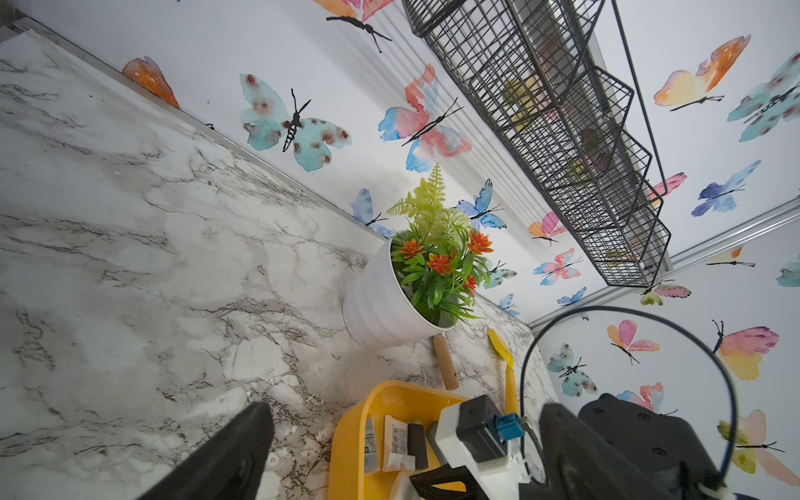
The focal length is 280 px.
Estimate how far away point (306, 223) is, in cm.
41.2
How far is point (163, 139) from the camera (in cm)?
31.5
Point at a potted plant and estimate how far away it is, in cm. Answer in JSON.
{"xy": [387, 303], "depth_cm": 30.7}
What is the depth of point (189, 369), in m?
0.231
